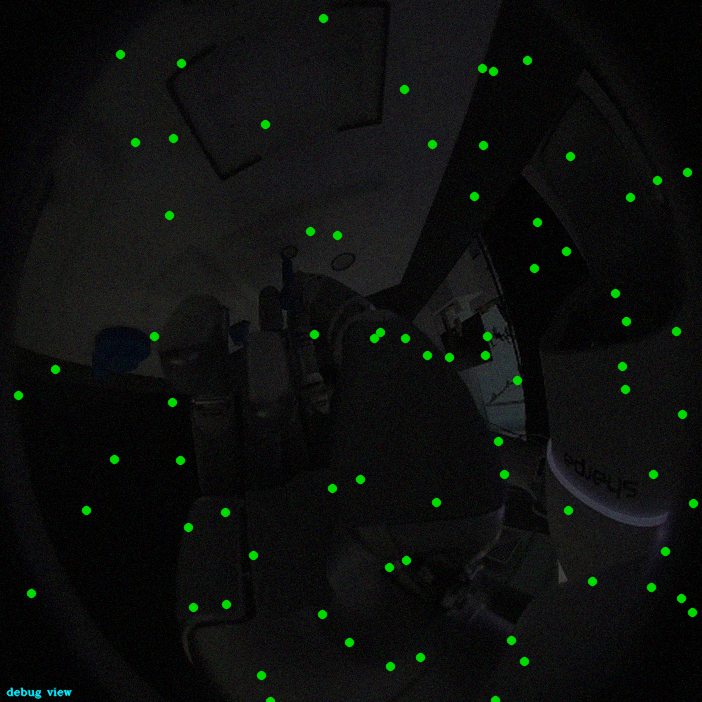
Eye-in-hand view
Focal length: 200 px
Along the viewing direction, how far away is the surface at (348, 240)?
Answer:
14.5 centimetres
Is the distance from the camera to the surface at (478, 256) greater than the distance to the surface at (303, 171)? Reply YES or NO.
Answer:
YES
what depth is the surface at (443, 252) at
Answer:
23.1 centimetres
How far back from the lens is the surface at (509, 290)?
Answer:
87.9 centimetres
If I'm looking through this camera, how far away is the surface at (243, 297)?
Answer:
16.1 centimetres
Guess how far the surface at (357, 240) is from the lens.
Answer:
14.8 centimetres
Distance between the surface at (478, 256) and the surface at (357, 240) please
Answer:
278.9 centimetres
